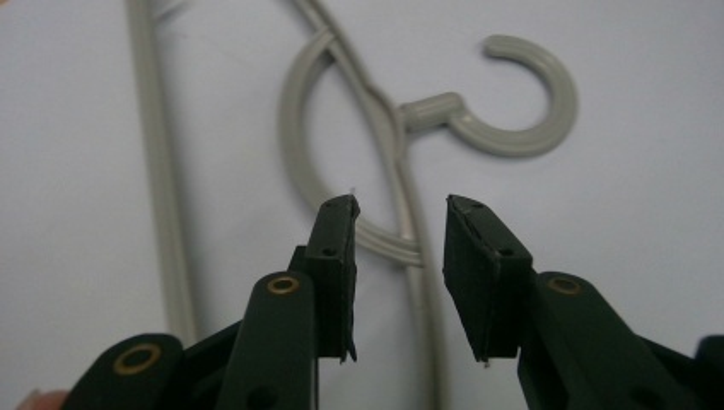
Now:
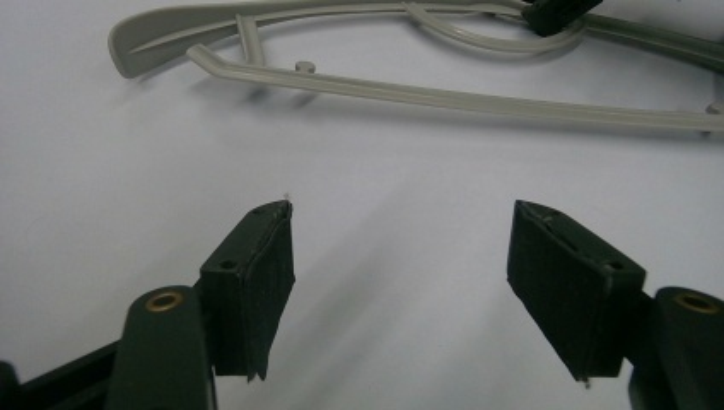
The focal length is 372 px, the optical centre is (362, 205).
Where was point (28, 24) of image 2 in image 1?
[91, 157]
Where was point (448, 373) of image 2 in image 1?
out of view
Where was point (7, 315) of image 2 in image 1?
out of view
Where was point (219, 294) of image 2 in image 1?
on the gripper
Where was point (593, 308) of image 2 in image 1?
on the gripper
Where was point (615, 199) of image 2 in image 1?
out of view
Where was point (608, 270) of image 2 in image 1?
on the gripper
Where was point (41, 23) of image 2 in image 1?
[105, 153]
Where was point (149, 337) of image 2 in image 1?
on the gripper
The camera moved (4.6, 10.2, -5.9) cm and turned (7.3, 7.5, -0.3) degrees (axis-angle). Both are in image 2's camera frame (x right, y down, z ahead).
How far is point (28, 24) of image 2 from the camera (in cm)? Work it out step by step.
Match in image 1: (91, 157)
Lens distortion: small
Corrected for the turn = (91, 157) rotated by (-7.3, -7.5, 0.3) degrees = (11, 200)
Parallax in y = 200 - 24 = 176 px
Pixels from centre = 200 - 205 = -5 px
Depth = (focal length × move down - pixels from centre × move ahead) / parallax = (372 × 10.2 - (-5) × (-5.9)) / 176 = (3794.4 - 29.5) / 176 = 3764.9 / 176 = 21.4 cm
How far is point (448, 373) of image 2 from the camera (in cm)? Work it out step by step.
Match in image 1: out of view, so can't triangulate
Depth ≈ 14.0 cm
